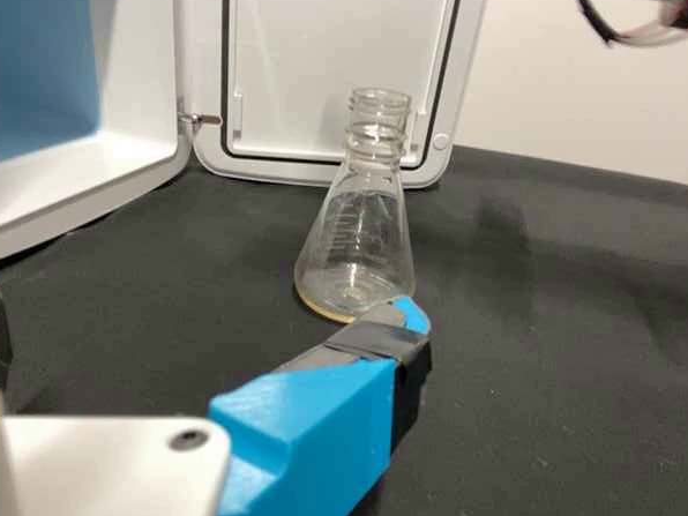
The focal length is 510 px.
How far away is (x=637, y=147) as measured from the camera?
674 mm

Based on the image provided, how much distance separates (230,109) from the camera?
0.49m

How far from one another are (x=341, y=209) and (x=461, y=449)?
145 mm

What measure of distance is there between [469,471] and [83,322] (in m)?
0.22

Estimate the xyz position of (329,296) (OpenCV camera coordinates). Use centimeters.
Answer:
(-0.9, 2.3, 31.3)

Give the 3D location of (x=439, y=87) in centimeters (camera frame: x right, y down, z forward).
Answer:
(9.3, -16.8, 51.3)

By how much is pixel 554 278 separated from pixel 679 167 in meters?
0.40

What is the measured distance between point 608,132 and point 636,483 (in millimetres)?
548

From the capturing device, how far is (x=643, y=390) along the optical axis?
0.976 ft

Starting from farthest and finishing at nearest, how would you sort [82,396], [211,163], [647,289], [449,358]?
[211,163], [647,289], [449,358], [82,396]

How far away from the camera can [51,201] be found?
0.36m

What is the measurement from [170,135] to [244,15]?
0.416 feet

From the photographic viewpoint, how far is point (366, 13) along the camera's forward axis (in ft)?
1.55

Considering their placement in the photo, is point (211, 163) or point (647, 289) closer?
point (647, 289)

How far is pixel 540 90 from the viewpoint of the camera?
669 millimetres

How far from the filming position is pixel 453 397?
27.3 centimetres

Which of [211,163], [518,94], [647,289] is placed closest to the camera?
[647,289]

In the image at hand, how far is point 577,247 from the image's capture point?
0.47 meters

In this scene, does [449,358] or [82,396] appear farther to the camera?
[449,358]

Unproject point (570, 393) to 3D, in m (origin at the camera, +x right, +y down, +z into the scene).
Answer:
(0.124, 0.074, 0.288)

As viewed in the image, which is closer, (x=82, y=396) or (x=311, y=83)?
(x=82, y=396)

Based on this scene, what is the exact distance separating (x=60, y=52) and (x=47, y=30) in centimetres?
2.0

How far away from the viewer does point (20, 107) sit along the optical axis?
518 mm
